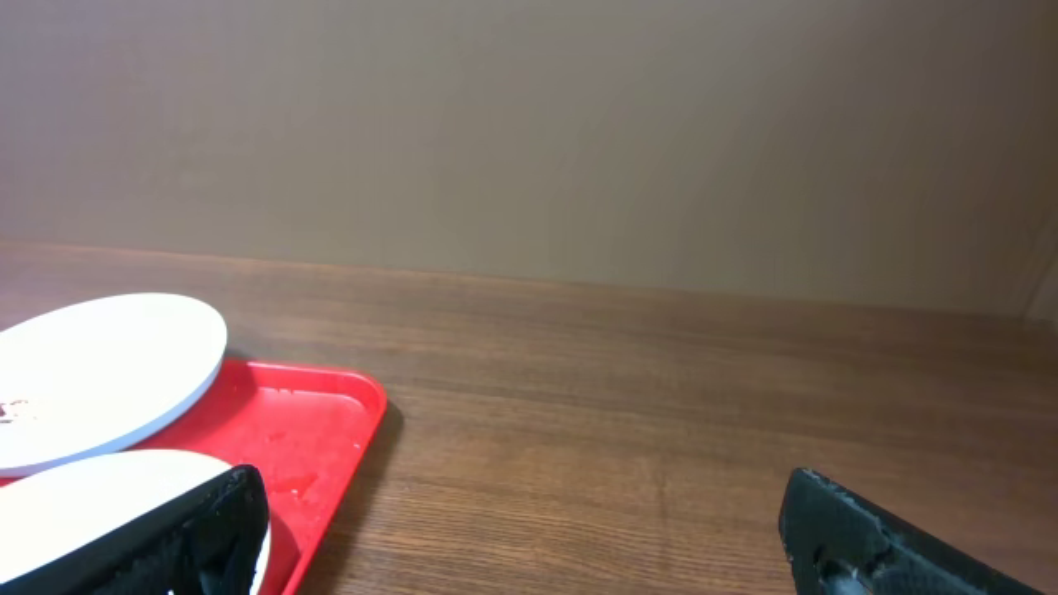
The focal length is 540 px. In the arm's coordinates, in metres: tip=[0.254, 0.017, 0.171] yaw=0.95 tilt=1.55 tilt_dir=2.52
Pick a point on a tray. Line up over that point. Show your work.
Tray: pixel (306, 432)
Where the gripper would land: below the picture
Error right in the picture ~ -0.143 m
Error up in the picture ~ 0.222 m
Picture right, in the arm's axes = (cos(yaw), sin(yaw)) = (cos(0.95), sin(0.95)) = (0.582, 0.813)
Picture up, in the arm's axes = (-sin(yaw), cos(yaw)) = (-0.813, 0.582)
Move = error right * picture right + error up * picture up = -0.143 * (0.582, 0.813) + 0.222 * (-0.813, 0.582) = (-0.264, 0.013) m
Goal = tip + move = (0.254, 0.017) + (-0.264, 0.013) = (-0.010, 0.030) m
Length of the move = sqrt((-0.264)**2 + 0.013**2) = 0.264 m
Lined up before moving (within 0.02 m)? 0.264 >= 0.02, so no
